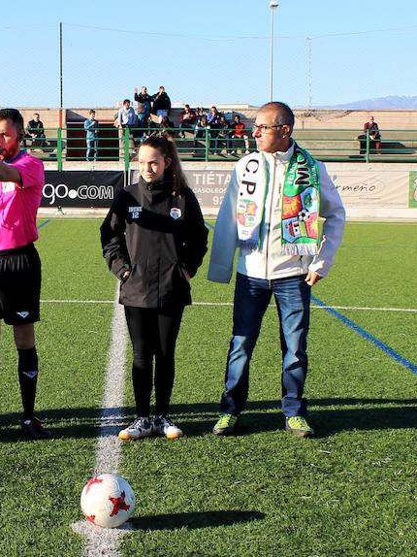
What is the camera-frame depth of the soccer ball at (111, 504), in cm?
381.4
